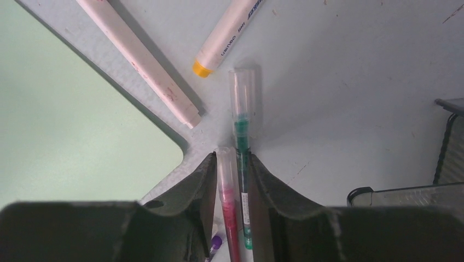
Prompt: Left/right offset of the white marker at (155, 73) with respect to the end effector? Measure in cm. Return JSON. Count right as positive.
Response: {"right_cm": -4.2}

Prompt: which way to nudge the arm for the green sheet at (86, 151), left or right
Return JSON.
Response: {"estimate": "left"}

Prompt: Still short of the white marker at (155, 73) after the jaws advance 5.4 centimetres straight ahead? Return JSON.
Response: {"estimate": false}

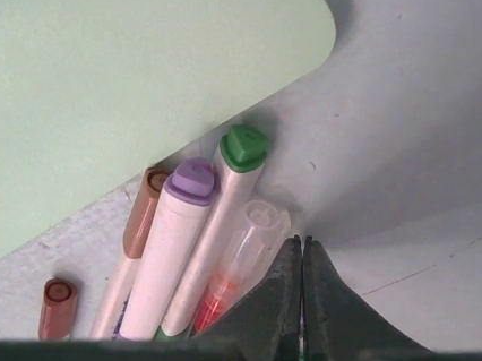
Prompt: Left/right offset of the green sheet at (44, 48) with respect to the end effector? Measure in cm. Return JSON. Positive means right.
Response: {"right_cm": -6.4}

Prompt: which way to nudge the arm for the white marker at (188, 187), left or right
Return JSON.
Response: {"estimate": "left"}

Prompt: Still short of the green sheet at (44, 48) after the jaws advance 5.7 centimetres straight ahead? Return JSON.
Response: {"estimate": false}

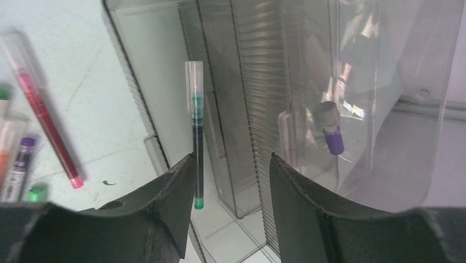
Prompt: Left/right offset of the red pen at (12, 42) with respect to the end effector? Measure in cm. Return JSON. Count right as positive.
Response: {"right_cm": -17.3}

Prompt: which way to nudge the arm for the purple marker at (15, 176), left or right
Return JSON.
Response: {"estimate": "left"}

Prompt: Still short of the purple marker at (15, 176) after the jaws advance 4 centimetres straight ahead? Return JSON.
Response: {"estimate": false}

